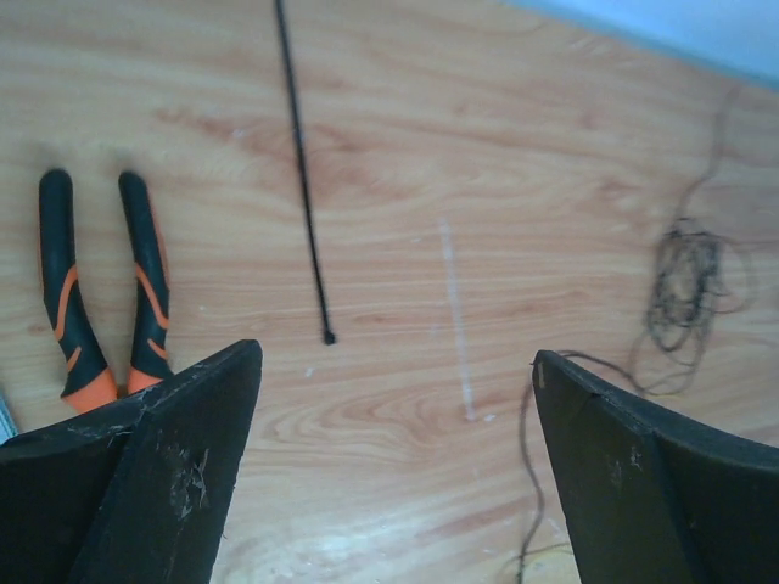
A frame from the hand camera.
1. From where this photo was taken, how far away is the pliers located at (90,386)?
about 9.8 inches
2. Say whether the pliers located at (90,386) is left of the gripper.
yes
